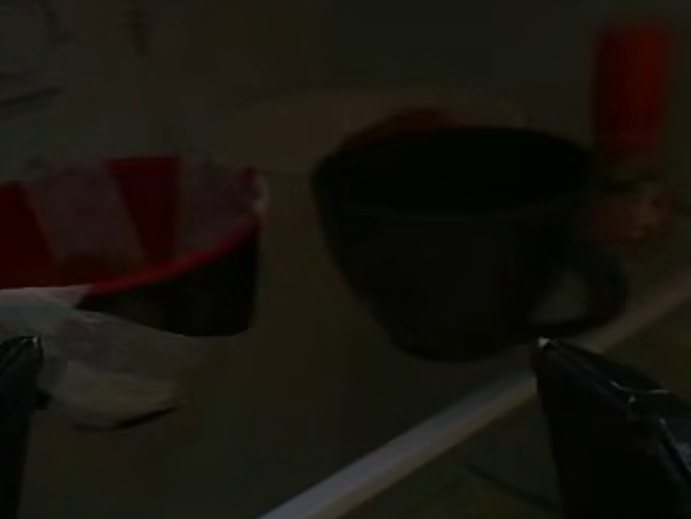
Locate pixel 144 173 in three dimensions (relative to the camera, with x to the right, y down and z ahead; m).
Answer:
(-0.082, -0.035, 0.332)

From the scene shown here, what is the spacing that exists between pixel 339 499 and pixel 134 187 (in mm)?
161

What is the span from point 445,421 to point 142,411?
94mm

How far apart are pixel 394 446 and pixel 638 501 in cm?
17.6

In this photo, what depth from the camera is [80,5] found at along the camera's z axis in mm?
455

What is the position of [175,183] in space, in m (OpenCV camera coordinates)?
(-0.068, -0.031, 0.330)

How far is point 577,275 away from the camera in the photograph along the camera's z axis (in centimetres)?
27.4

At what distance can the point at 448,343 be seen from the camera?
292mm

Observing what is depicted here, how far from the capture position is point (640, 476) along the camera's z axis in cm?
8.3

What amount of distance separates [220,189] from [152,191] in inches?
1.31

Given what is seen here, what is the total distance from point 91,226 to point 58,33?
18.0cm

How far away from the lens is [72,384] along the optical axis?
23.0 centimetres

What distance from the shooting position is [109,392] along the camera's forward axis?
9.27 inches

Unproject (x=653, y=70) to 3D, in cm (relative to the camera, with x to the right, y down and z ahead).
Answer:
(12.7, -7.9, 36.9)

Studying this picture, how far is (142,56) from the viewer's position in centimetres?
48.8

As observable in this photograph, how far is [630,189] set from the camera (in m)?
0.383

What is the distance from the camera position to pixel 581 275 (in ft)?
0.886
